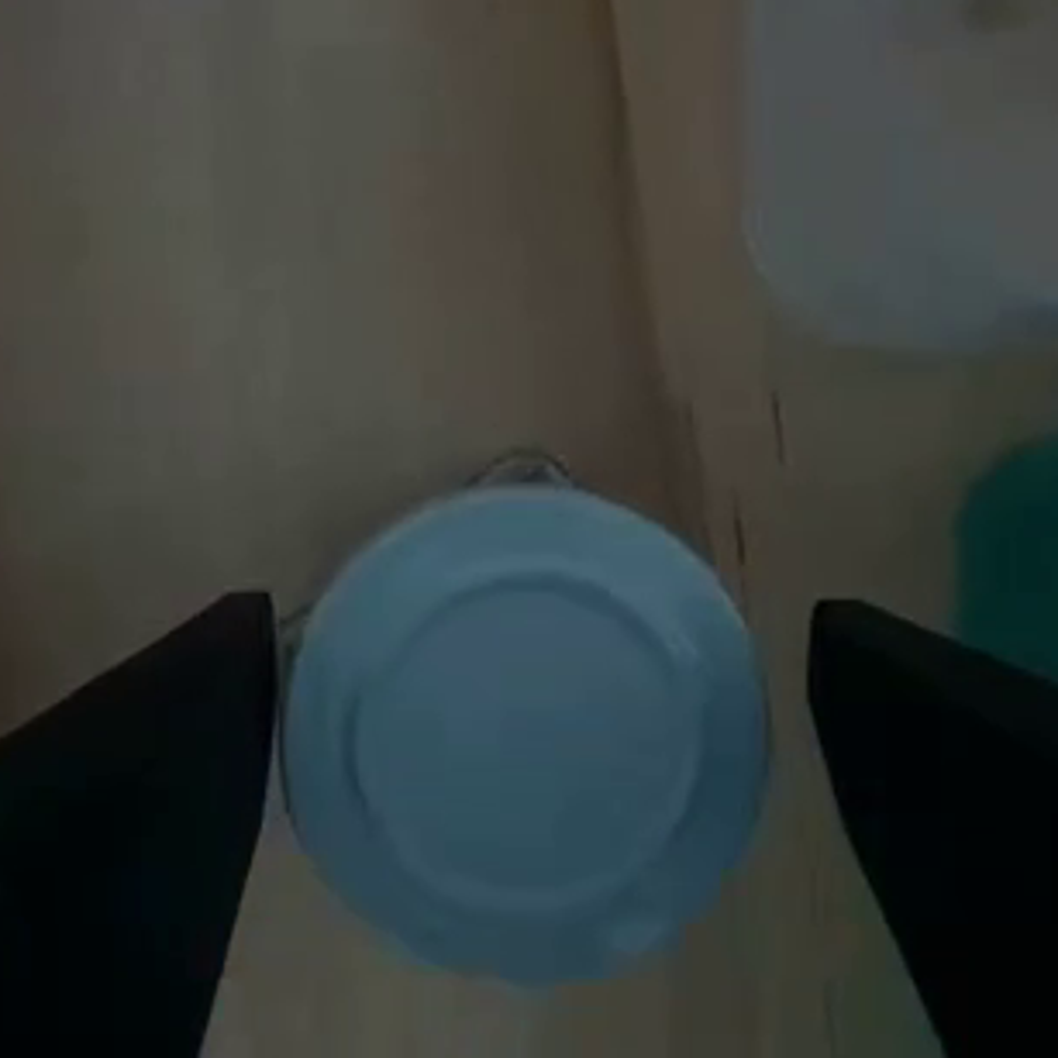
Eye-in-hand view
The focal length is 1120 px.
Q: Width of the white-lidded jar please.
A: 4.2 cm.
Q: Could you estimate how far the white-lidded jar is from the camera?
A: 9.4 cm.
